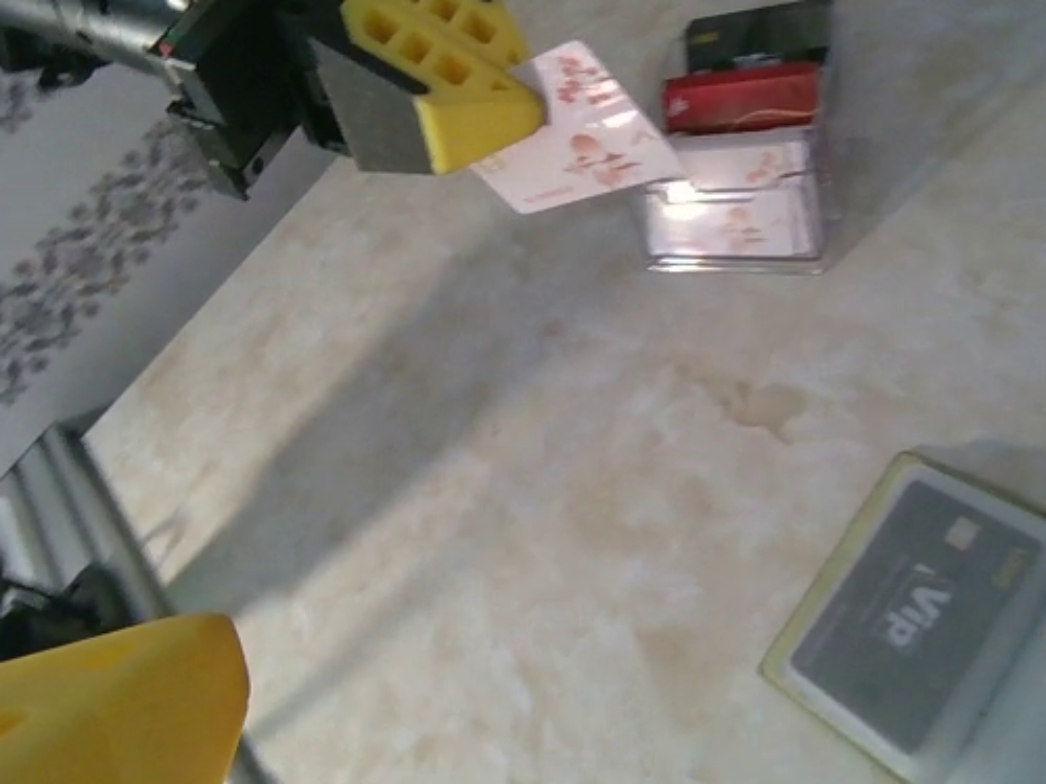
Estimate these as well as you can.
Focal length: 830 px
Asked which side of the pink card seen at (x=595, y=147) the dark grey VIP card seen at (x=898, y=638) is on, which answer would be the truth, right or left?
right
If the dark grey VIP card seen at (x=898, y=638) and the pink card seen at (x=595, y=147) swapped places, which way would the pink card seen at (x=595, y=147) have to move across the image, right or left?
right
